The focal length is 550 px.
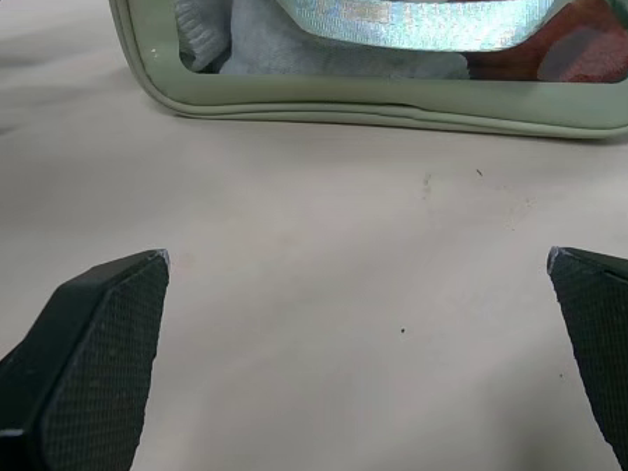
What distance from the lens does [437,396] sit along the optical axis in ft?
0.504

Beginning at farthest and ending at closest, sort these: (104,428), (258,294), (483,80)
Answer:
(483,80) > (258,294) > (104,428)

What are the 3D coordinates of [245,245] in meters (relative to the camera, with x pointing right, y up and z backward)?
(-0.025, -0.003, -0.204)

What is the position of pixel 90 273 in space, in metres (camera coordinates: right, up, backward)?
(-0.035, -0.006, -0.085)

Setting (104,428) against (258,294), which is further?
(258,294)

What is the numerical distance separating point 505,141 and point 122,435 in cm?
22.0

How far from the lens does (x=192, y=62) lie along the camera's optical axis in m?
0.254

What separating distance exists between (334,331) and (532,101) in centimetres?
14.1

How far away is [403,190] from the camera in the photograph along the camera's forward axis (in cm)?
22.6

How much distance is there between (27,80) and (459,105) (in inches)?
9.10

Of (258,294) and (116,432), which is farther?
(258,294)

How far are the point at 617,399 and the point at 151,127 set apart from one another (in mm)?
235

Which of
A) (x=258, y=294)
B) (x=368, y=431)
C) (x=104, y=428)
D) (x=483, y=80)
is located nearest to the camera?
(x=104, y=428)

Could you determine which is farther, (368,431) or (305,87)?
(305,87)

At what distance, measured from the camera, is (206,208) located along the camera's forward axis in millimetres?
220

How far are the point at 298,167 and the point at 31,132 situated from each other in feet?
0.437

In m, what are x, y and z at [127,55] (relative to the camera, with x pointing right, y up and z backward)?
(-0.087, 0.085, -0.254)

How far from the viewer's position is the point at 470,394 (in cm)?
15.3

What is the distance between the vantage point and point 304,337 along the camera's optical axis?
0.565 ft

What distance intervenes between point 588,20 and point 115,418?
24.2 cm

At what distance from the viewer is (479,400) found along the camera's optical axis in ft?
0.495

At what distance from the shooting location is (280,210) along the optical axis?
0.219m

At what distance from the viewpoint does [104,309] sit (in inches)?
2.84
